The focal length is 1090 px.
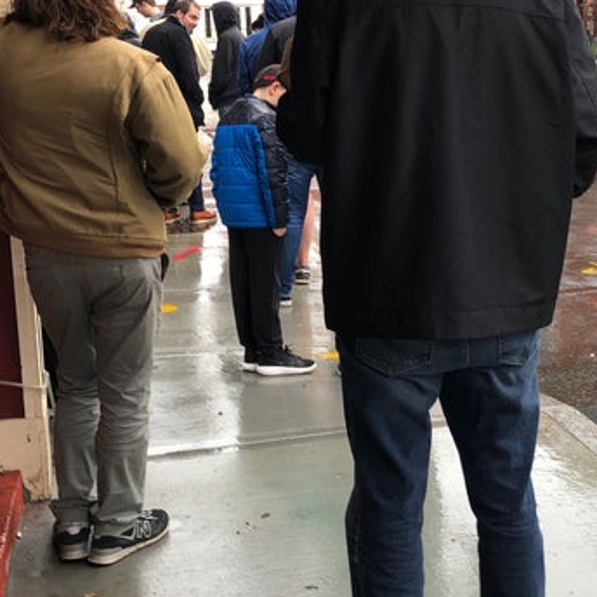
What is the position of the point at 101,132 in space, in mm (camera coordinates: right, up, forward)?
(-576, 487, 3211)

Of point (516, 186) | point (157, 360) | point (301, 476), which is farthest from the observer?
point (157, 360)

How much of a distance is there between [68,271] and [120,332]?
0.25 metres

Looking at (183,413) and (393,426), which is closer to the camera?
(393,426)

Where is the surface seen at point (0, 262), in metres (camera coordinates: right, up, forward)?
(-1.00, 0.12, 3.76)

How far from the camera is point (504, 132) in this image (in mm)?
2335

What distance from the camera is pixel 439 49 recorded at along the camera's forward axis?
2267 mm

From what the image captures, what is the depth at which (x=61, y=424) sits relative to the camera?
11.8 ft

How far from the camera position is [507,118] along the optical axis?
2330 millimetres

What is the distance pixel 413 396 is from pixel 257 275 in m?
3.11

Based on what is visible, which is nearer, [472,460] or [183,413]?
[472,460]

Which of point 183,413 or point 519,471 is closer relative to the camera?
point 519,471

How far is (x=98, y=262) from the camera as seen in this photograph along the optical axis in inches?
130

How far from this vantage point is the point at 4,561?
3.43 meters

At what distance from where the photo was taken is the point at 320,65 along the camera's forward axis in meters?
2.33

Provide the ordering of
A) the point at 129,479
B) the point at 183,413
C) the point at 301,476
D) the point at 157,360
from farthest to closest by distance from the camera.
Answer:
the point at 157,360 → the point at 183,413 → the point at 301,476 → the point at 129,479

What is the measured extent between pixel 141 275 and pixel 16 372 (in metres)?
0.77

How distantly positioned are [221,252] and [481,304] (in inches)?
263

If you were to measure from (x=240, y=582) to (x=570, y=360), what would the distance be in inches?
127

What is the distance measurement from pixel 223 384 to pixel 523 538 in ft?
10.2

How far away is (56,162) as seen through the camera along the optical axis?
128 inches

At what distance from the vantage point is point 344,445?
15.0ft

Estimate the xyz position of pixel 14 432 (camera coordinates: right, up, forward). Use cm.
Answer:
(-98, -46, 390)
